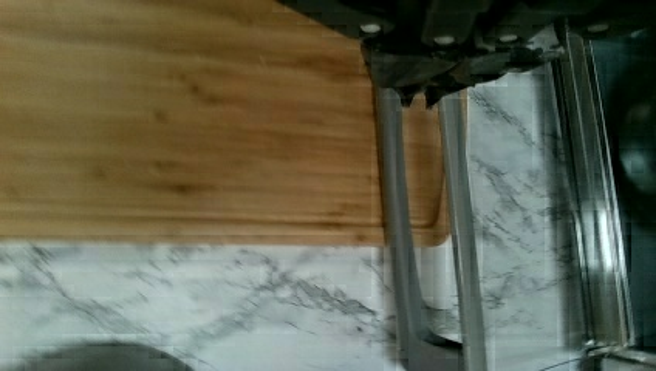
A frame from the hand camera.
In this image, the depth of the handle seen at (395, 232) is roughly 34.5 centimeters.
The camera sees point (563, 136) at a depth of 42.7 centimeters.
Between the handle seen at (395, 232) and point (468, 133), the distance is 13.5 centimeters.
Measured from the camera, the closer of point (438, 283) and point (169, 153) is point (169, 153).
